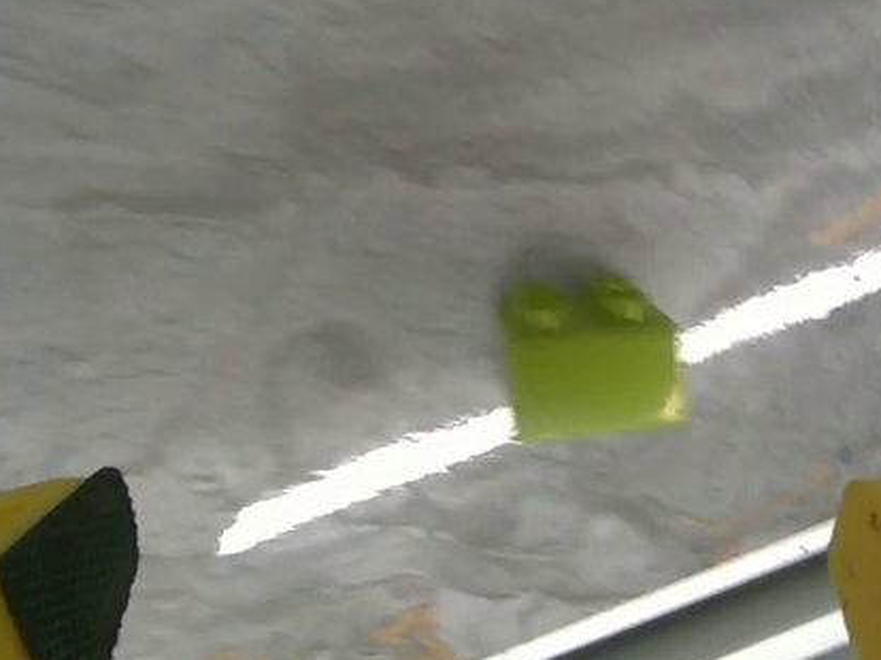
(1) What about the lime-green studded plastic brick located at x=592, y=350, within 3.1 centimeters of the jaw tips? Answer in JSON.
Solution: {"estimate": false}
